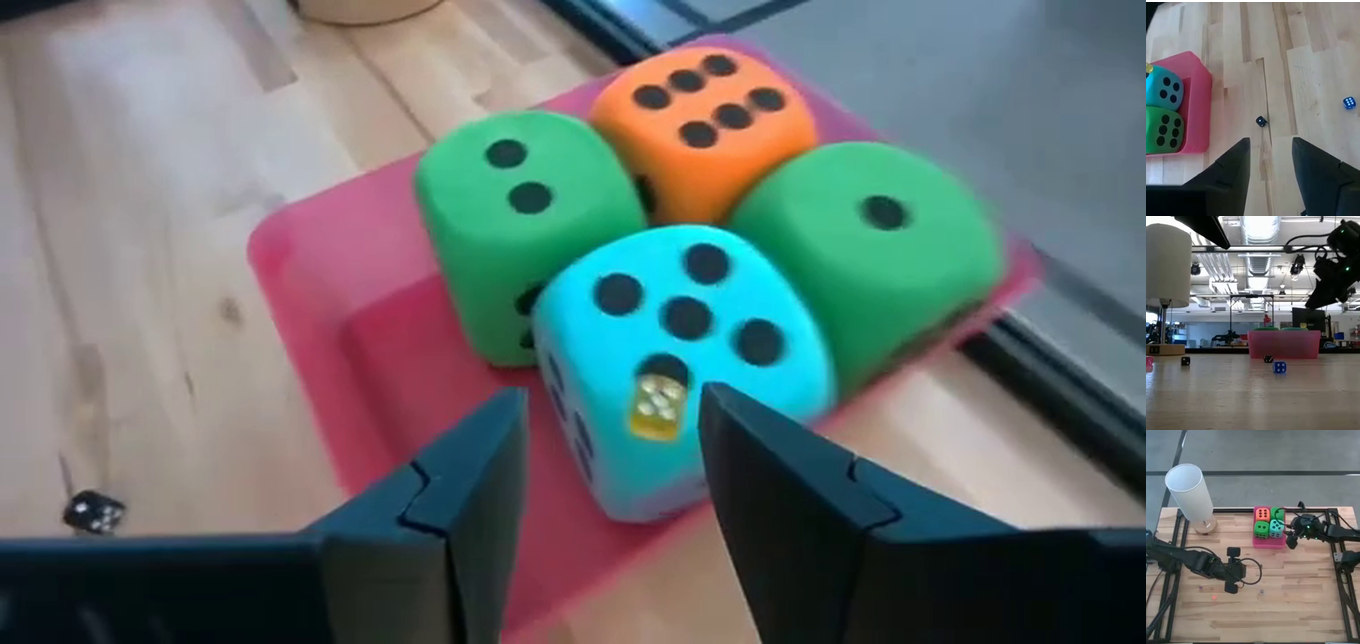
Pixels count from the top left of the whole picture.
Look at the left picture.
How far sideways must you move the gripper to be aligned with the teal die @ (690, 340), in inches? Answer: 1.0 inches to the right, more or less.
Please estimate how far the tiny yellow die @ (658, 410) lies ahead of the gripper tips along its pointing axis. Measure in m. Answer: The tiny yellow die @ (658, 410) is 0.053 meters ahead.
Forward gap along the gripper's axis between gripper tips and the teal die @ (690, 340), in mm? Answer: 71 millimeters or so.
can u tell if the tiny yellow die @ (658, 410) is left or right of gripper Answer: I'm going with right.
